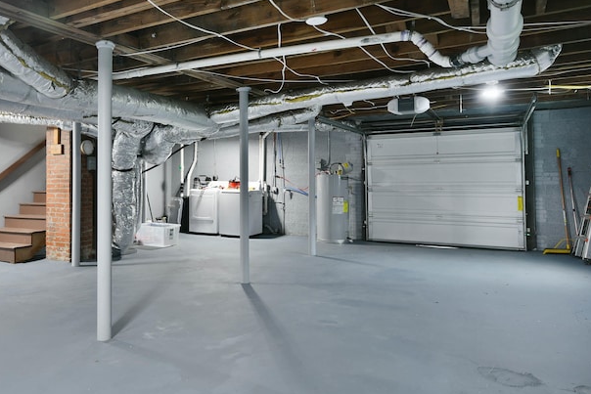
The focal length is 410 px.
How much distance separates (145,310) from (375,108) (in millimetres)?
4119

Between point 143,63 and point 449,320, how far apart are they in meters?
3.51

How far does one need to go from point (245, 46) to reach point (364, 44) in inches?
38.4

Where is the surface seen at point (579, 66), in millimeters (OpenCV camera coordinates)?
(2742, -1255, 3971)

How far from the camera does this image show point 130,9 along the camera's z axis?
2.52 metres

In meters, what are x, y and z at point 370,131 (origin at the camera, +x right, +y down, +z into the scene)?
(1.35, -1.19, 7.39)

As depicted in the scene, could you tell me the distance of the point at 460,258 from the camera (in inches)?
225

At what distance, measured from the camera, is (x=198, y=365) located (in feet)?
7.73

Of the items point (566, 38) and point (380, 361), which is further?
point (566, 38)

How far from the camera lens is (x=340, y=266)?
16.8 ft

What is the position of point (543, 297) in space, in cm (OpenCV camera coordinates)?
(228, 93, 376)

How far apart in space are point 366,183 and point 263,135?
2.31 meters

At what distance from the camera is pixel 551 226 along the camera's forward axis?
625 centimetres

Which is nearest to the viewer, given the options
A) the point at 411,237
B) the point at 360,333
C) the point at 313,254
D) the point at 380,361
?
the point at 380,361

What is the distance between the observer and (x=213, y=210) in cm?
816

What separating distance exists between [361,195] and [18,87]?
5732 millimetres

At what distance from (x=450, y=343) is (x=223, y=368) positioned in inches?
58.3

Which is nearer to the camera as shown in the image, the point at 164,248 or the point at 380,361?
the point at 380,361

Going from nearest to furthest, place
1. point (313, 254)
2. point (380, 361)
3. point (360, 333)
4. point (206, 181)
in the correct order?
point (380, 361) → point (360, 333) → point (313, 254) → point (206, 181)

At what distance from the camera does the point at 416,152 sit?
705 centimetres

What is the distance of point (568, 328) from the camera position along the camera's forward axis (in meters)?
2.97

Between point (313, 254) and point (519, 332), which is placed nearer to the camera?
point (519, 332)

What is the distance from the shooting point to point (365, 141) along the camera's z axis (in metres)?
7.45
